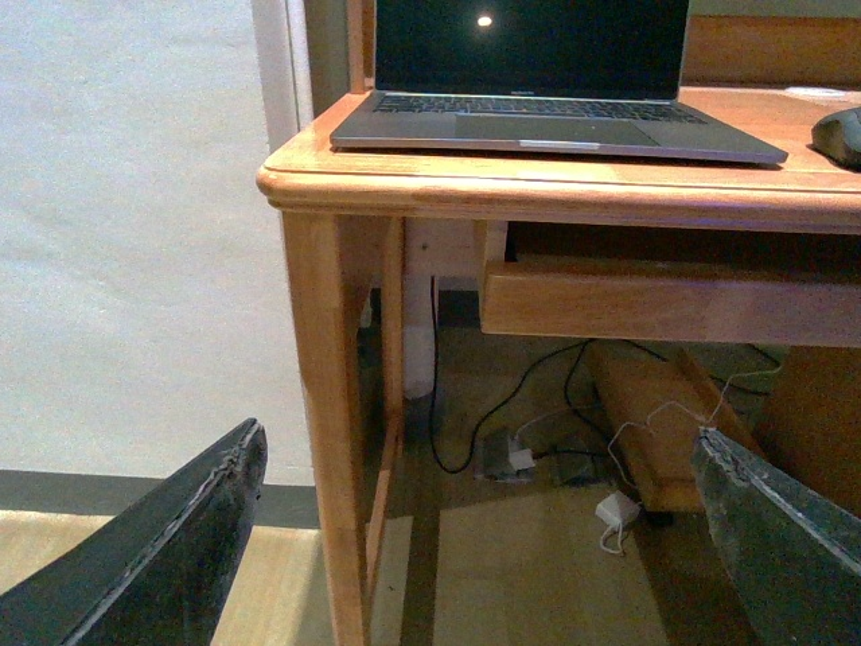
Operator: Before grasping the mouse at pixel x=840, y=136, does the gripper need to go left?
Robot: No
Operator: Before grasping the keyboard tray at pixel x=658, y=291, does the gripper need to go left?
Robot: No
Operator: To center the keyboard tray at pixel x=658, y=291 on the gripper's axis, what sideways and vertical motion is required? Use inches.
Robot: 5.5 to the right, 3.2 down
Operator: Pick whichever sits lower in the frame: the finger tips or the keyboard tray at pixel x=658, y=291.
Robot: The finger tips
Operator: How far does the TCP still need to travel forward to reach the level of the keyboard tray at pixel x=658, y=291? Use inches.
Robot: 9.3
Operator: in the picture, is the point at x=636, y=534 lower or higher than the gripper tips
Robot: Lower
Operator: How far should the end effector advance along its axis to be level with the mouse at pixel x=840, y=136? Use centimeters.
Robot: 30.8
